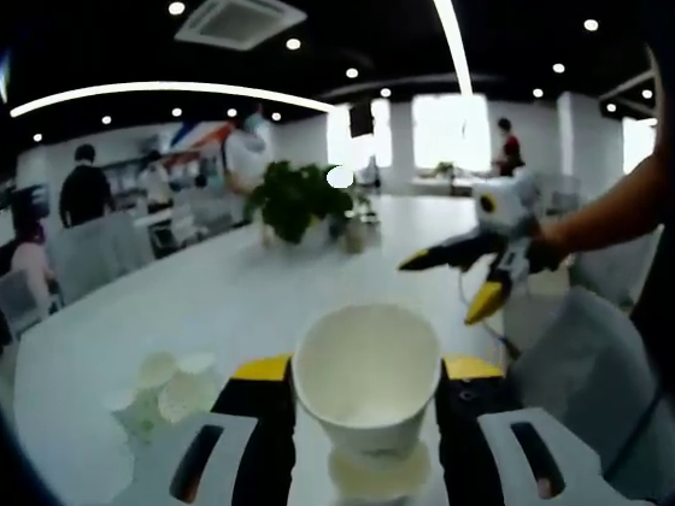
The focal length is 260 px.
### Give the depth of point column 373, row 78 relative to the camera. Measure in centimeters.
400.3 centimeters

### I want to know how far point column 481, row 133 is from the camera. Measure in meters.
4.038 meters

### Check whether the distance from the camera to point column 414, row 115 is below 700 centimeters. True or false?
true

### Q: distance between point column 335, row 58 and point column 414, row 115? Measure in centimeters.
215.0 centimeters

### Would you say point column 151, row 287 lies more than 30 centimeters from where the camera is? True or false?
true

